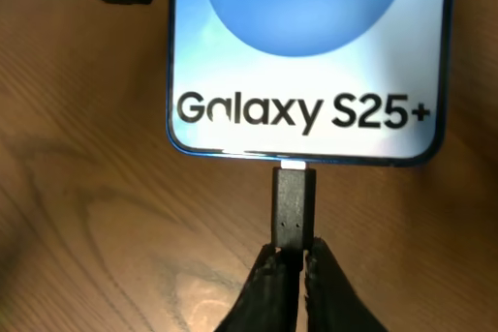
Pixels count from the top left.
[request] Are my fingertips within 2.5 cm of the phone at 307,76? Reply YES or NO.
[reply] NO
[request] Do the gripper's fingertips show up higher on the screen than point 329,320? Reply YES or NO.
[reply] YES
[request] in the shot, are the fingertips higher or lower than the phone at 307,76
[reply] lower
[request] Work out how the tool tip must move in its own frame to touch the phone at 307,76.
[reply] right by 0.5 cm / up by 5.7 cm / forward by 0.5 cm
